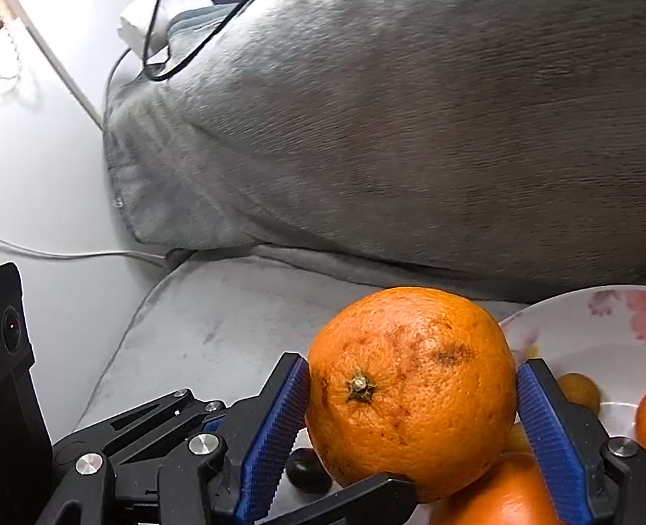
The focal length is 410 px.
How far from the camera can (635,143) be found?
0.099 metres

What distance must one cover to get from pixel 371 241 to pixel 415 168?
0.083m

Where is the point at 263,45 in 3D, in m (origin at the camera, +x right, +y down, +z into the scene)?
(-0.032, -0.099, 0.171)

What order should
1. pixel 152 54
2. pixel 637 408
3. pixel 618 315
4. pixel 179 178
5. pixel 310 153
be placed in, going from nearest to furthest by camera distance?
pixel 637 408 < pixel 618 315 < pixel 310 153 < pixel 152 54 < pixel 179 178

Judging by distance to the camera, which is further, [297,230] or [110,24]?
[110,24]

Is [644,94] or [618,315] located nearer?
[644,94]

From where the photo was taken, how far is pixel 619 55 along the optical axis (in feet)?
0.275

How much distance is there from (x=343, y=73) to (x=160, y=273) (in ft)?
1.432

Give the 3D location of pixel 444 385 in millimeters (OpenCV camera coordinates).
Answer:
(31, 32, 100)

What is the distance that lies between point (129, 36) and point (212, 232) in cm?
21.4

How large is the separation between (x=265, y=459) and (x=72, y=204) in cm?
46.5

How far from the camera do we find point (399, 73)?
0.440ft

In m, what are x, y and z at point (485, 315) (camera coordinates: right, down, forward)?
(0.049, 0.016, 0.117)

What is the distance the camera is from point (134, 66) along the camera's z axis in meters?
0.427

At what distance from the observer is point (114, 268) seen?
0.474 m

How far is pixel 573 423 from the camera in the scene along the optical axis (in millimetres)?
75

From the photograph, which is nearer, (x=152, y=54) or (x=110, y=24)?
(x=152, y=54)

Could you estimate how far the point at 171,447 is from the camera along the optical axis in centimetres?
14.3

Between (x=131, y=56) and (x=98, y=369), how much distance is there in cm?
37.9

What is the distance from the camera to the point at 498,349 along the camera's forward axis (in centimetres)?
10.9

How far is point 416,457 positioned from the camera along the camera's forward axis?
0.098 metres

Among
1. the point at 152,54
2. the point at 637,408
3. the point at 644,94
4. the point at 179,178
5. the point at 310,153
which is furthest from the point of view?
the point at 179,178

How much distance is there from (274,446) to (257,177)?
0.202 metres
